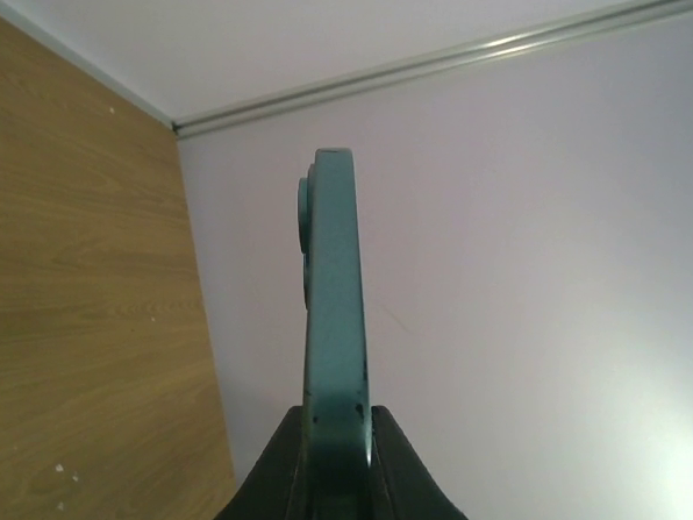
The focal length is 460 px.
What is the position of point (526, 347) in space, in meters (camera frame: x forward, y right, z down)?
(0.741, 0.291, 0.142)

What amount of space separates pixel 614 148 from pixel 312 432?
829 mm

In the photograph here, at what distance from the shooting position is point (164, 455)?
1.799 ft

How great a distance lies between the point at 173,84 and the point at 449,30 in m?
0.43

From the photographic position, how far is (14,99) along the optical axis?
430 mm

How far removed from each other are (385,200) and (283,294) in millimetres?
238

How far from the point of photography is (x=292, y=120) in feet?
2.64

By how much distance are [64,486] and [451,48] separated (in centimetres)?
77.9

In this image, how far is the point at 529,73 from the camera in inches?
29.90

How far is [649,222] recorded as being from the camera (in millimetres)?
727

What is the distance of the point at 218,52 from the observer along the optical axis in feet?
2.07

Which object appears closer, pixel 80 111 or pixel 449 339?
pixel 80 111

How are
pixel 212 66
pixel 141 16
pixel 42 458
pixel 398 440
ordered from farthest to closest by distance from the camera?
pixel 212 66, pixel 141 16, pixel 42 458, pixel 398 440

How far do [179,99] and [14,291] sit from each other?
17.99 inches

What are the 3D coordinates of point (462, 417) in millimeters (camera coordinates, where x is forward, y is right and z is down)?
(749, 191, 259)

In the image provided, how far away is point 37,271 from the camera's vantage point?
41.4cm

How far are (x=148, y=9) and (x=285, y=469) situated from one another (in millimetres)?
593

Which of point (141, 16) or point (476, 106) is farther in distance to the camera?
point (476, 106)

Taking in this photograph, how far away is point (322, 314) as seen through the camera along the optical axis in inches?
2.89

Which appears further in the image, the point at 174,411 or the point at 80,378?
the point at 174,411

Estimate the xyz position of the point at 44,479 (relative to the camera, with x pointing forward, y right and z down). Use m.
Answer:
(0.374, -0.256, 0.187)

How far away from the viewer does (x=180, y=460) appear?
1.905 feet

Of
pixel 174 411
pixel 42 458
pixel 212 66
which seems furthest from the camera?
pixel 212 66
